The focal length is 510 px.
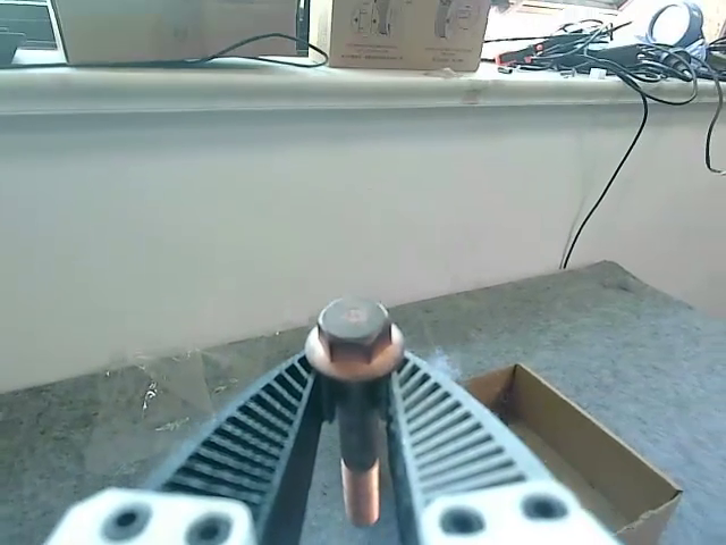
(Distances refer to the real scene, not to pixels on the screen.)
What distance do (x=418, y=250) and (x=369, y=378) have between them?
505 mm

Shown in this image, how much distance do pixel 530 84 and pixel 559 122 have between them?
93 millimetres

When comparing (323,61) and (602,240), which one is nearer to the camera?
(323,61)

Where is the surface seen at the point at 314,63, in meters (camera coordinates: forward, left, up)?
(0.503, 0.047, 0.205)

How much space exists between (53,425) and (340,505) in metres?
0.248

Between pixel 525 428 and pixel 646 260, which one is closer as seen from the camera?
pixel 525 428

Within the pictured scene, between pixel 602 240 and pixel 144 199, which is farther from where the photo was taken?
pixel 602 240

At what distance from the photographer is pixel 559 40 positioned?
64.0 centimetres

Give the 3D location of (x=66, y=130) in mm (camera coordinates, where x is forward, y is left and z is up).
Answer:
(395, 228, 109)

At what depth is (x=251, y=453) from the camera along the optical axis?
0.290 feet

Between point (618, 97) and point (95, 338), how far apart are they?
642 millimetres

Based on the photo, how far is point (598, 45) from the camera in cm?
62.8

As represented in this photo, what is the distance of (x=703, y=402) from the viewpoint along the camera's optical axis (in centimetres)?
48.8

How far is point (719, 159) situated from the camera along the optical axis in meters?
0.811

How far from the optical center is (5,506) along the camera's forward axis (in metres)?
0.349

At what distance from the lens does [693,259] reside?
0.900 metres

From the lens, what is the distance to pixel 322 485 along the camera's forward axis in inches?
14.98
